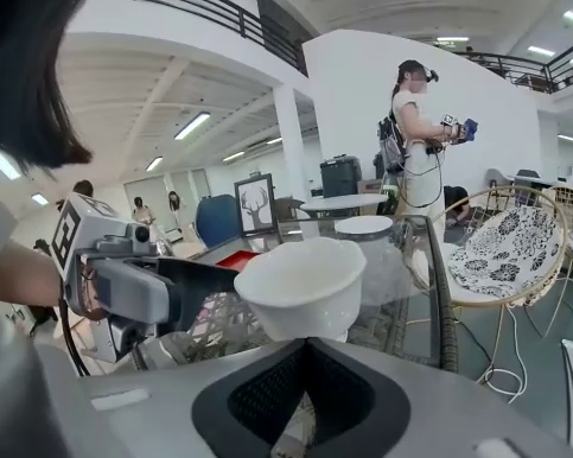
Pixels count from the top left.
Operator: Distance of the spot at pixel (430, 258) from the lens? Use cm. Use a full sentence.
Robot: Along the camera's viewing axis, the spot at pixel (430, 258) is 24.3 centimeters out.
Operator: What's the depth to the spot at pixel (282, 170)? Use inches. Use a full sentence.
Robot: Looking through the camera, the spot at pixel (282, 170) is about 210.2 inches away.
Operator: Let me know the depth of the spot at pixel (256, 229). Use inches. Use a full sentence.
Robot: The spot at pixel (256, 229) lies at roughly 25.4 inches from the camera.
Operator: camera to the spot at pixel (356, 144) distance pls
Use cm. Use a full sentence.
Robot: In camera coordinates, the spot at pixel (356, 144) has a depth of 271.7 centimeters.
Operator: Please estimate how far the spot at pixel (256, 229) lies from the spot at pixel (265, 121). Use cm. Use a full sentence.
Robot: The estimated distance from the spot at pixel (265, 121) to the spot at pixel (256, 229) is 436.6 centimeters.
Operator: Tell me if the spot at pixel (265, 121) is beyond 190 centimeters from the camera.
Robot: yes
